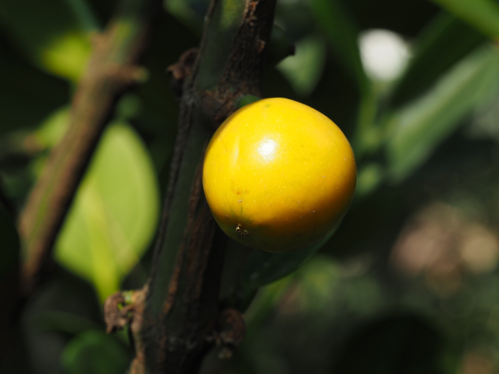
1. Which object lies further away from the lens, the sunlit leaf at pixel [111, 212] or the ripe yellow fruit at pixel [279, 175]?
the sunlit leaf
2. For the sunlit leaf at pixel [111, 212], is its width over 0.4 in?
yes
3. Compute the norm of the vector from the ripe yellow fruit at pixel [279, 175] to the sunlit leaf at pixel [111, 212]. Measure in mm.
85 mm
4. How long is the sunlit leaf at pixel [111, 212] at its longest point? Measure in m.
0.041 m
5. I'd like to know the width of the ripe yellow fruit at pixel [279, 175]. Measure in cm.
2.2 cm
